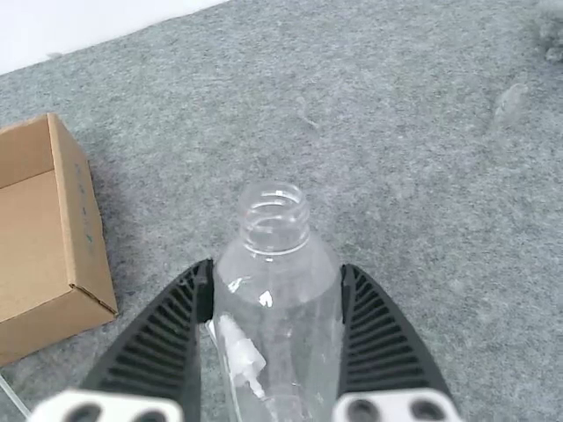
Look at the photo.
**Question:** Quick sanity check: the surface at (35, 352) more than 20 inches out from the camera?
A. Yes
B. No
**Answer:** B

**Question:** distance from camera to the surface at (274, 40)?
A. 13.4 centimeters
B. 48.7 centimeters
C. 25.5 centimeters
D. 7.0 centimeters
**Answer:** B

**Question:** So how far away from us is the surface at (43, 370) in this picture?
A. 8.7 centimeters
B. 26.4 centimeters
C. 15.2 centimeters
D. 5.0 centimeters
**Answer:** B

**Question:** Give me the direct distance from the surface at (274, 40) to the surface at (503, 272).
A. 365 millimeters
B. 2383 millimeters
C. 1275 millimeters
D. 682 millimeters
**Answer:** A

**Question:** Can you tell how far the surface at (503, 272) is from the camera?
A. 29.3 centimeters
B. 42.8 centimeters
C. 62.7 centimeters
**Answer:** A

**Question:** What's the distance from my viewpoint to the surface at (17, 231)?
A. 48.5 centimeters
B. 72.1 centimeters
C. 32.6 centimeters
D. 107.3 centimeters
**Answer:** C

